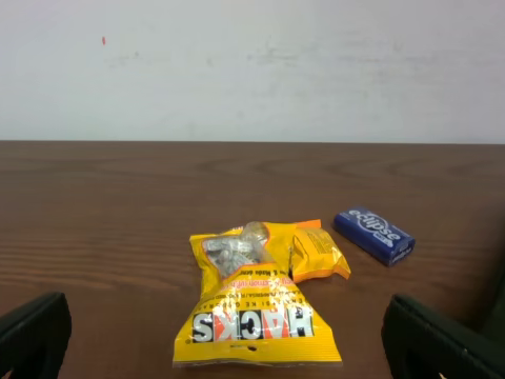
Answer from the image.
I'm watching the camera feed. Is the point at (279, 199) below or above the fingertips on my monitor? Above
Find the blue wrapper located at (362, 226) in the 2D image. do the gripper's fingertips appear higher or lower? Lower
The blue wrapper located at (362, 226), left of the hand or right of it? Right
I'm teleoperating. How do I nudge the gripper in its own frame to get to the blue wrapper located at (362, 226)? Right by 0.146 m, down by 0.120 m and forward by 0.235 m
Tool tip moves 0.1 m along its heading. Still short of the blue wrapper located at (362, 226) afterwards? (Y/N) Y
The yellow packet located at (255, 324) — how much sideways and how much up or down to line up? Right by 0.023 m and down by 0.121 m
